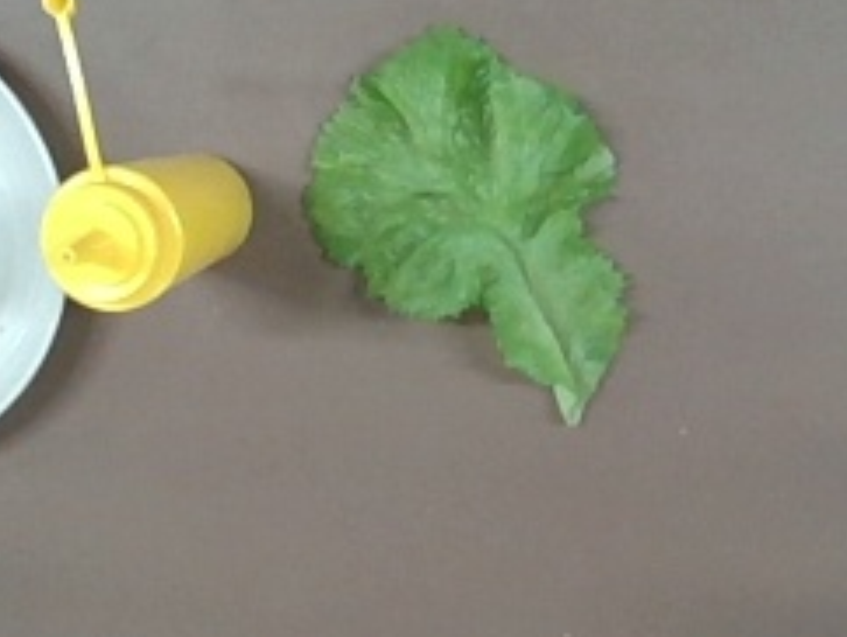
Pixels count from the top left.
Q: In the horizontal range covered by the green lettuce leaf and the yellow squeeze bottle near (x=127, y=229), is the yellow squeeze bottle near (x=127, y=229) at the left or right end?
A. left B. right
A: A
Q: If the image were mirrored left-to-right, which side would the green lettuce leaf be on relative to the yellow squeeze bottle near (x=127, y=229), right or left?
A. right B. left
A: B
